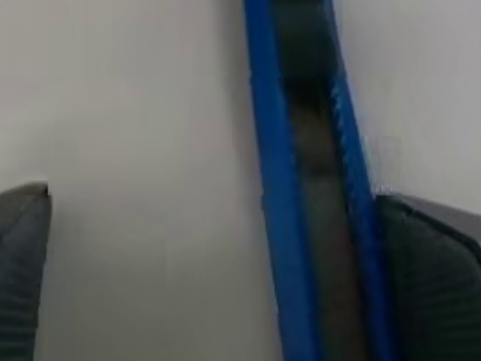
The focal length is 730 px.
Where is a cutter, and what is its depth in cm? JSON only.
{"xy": [303, 186], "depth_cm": 9.8}
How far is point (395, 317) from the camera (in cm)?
9.3
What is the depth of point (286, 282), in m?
0.095
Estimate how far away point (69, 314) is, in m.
0.097
